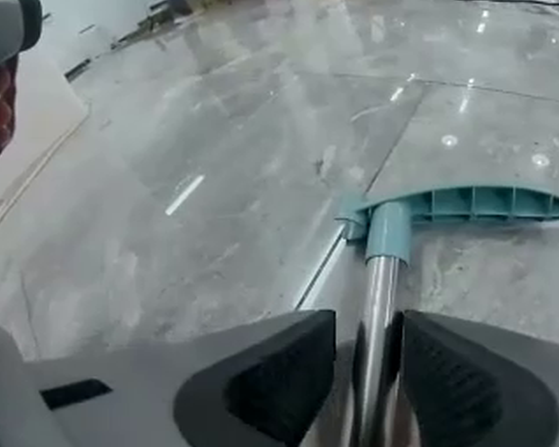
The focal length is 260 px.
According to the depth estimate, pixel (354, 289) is 13.3 centimeters from the camera.
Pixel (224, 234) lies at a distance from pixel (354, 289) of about 9.9 centimeters.
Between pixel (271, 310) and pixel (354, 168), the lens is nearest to pixel (271, 310).
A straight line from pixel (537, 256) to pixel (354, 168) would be 13.2 centimeters long.
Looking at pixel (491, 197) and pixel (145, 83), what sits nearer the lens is pixel (491, 197).
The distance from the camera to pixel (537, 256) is 9.6 centimeters.
